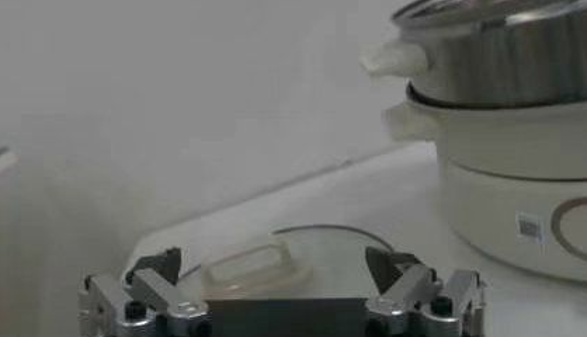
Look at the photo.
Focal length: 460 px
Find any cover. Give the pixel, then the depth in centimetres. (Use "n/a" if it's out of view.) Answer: (x=337, y=236), 54.2 cm
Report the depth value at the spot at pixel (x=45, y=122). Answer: 68.8 cm
